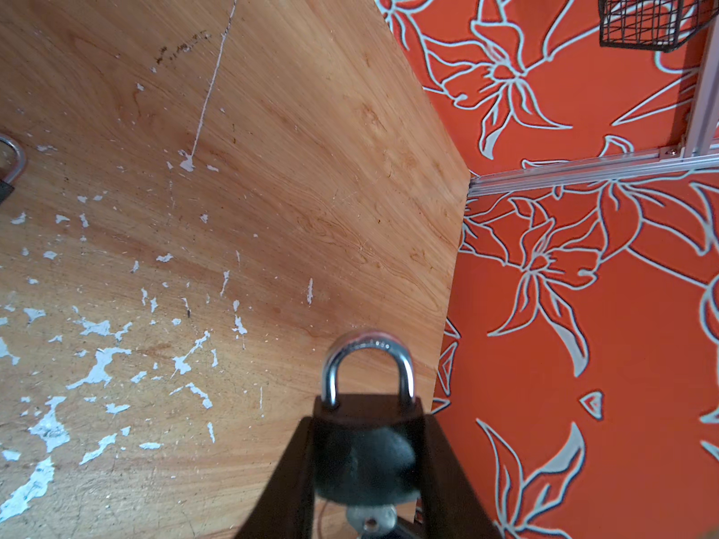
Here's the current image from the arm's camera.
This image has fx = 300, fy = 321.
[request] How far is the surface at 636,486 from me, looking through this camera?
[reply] 45.7cm
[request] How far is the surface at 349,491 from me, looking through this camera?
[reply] 8.4cm
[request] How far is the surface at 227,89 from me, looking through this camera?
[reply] 28.0cm
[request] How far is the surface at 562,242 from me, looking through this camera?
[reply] 63.4cm
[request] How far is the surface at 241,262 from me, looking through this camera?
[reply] 29.7cm
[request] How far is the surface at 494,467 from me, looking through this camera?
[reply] 57.8cm
